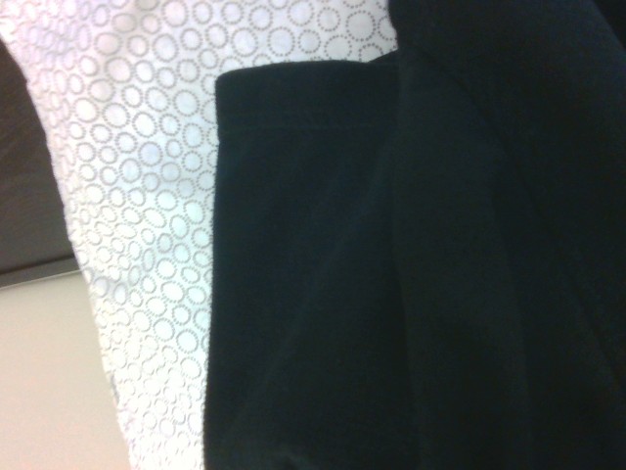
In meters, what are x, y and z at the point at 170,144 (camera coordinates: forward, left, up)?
(0.393, 0.095, 0.057)

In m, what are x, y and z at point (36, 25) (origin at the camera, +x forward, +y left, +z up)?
(0.403, 0.187, 0.138)

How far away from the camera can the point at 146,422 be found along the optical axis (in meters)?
0.465

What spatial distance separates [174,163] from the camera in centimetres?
39.6

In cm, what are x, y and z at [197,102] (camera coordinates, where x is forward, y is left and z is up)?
(37.9, 7.5, 8.2)

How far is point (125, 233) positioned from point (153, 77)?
11.2 cm

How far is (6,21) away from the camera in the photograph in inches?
15.96

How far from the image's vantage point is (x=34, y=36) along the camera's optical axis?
40.5 centimetres

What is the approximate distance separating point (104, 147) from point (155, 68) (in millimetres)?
69

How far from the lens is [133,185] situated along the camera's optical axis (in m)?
0.410

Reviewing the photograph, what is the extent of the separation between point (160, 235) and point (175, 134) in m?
0.072

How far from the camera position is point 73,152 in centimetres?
41.8

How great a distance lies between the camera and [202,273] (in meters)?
0.409

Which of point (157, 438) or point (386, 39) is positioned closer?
point (386, 39)

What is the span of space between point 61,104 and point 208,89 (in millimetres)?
110

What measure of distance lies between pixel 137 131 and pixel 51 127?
0.234 feet

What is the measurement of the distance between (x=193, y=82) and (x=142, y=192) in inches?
3.38

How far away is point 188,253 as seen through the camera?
0.408 metres

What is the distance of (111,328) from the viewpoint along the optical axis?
453 millimetres
